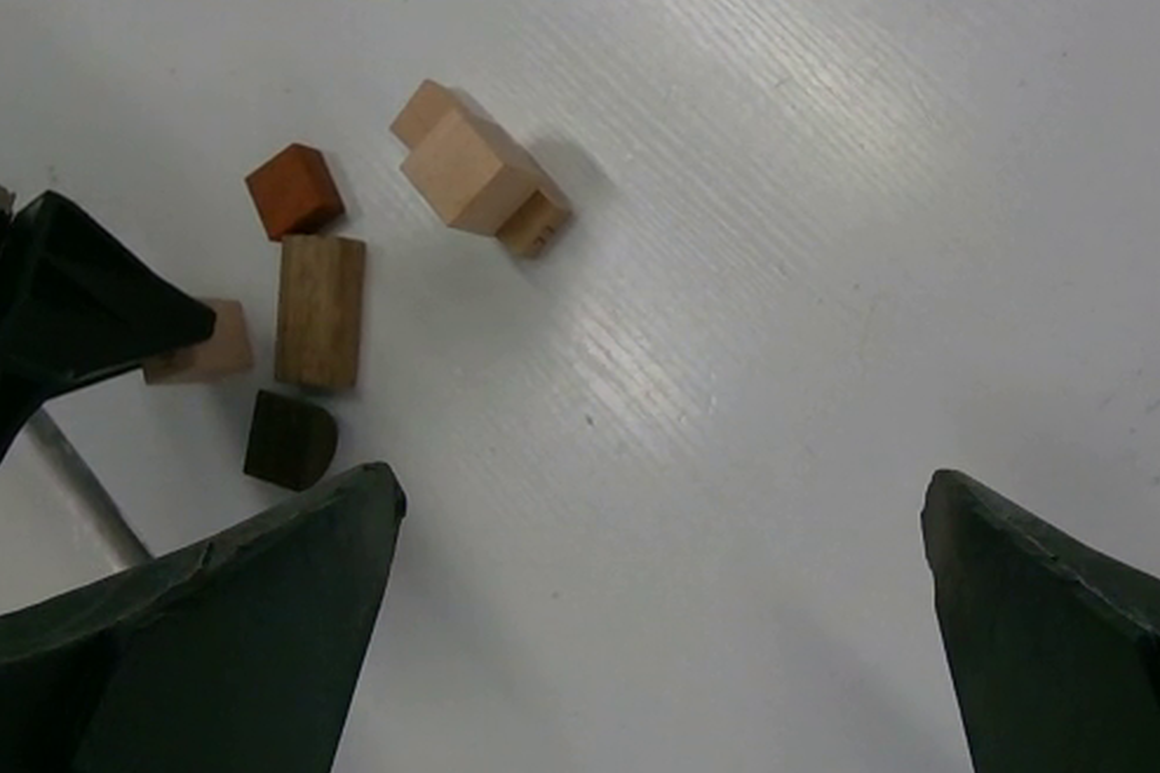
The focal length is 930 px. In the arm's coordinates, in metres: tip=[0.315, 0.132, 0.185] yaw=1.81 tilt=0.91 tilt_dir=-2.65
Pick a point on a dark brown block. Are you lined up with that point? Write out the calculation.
Dark brown block: at (292, 435)
Spot straight below the gripper: (837, 425)
Offset right in the picture ≈ -0.212 m
Offset up in the picture ≈ -0.007 m
Picture right, in the arm's axes = (cos(yaw), sin(yaw)) = (cos(1.81), sin(1.81)) = (-0.237, 0.972)
Picture up, in the arm's axes = (-sin(yaw), cos(yaw)) = (-0.972, -0.237)
Move = offset right · picture right + offset up · picture up = -0.212 · (-0.237, 0.972) + (-0.007) · (-0.972, -0.237) = (0.057, -0.204) m
New position = tip + move = (0.315, 0.132) + (0.057, -0.204) = (0.372, -0.072) m
Distance to move = √(0.057² + (-0.204)²) = 0.212 m
Lined up (within 0.02 m)? 0.212 ≥ 0.02, so no
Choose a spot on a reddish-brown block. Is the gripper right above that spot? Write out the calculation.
Reddish-brown block: at (292, 191)
Spot straight below the gripper: (837, 425)
Offset right in the picture ≈ -0.213 m
Offset up in the picture ≈ 0.090 m
Picture right, in the arm's axes = (cos(yaw), sin(yaw)) = (cos(1.81), sin(1.81)) = (-0.237, 0.972)
Picture up, in the arm's axes = (-sin(yaw), cos(yaw)) = (-0.972, -0.237)
Move = offset right · picture right + offset up · picture up = -0.213 · (-0.237, 0.972) + 0.090 · (-0.972, -0.237) = (-0.037, -0.228) m
New position = tip + move = (0.315, 0.132) + (-0.037, -0.228) = (0.278, -0.096) m
Distance to move = √((-0.037)² + (-0.228)²) = 0.231 m
Lined up (within 0.02 m)? 0.231 ≥ 0.02, so no
